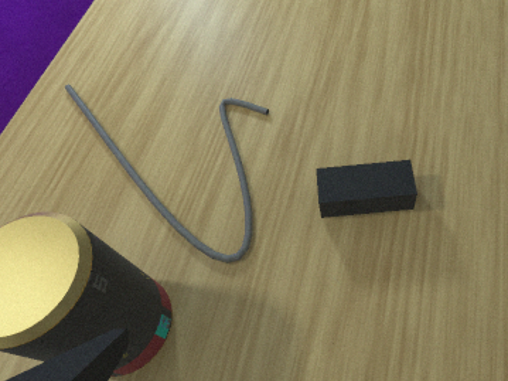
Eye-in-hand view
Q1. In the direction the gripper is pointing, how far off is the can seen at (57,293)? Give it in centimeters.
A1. 9.9 cm

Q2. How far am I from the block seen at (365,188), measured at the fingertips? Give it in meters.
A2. 0.232 m

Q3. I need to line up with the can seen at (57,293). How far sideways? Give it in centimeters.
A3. 12.6 cm left

